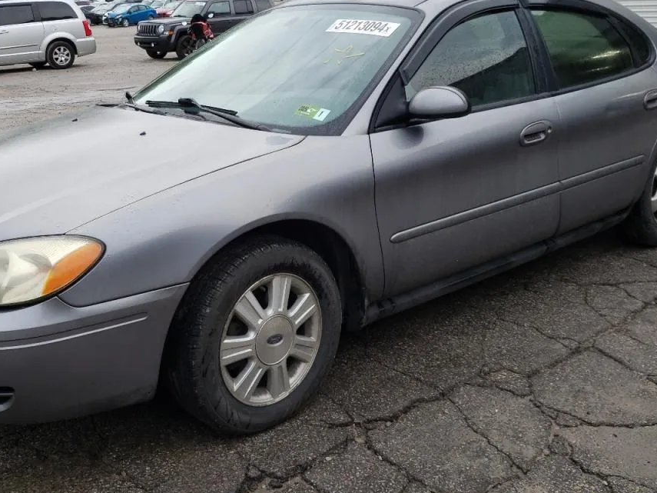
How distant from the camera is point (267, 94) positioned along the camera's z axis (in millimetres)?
3185

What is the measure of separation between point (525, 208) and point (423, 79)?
0.78 metres

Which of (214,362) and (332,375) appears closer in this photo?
(214,362)

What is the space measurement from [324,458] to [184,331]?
0.65 meters

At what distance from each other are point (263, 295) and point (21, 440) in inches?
40.2

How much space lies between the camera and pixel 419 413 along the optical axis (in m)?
2.92

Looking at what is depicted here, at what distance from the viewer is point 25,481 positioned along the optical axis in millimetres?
2518

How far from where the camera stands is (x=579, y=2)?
4.02 metres

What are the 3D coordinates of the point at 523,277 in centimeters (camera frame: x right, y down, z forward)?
(104, 16, 421)

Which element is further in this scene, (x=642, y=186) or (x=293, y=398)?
(x=642, y=186)

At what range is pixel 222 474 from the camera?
2.55 m

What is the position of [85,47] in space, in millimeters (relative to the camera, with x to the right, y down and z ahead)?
(-5952, -4879, 18390)

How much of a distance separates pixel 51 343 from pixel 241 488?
0.77 meters

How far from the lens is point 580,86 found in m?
3.81

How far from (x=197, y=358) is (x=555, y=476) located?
1.21 metres

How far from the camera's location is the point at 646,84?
13.6ft

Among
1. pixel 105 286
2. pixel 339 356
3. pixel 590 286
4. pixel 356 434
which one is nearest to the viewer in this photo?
pixel 105 286

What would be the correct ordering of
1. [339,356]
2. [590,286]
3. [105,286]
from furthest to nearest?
[590,286], [339,356], [105,286]

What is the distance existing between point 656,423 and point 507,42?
1755mm

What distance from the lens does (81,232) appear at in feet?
7.61

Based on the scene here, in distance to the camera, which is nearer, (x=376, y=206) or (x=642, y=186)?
(x=376, y=206)

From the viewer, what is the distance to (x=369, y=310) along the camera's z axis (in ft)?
10.1

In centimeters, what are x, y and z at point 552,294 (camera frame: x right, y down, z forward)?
(112, 24, 398)
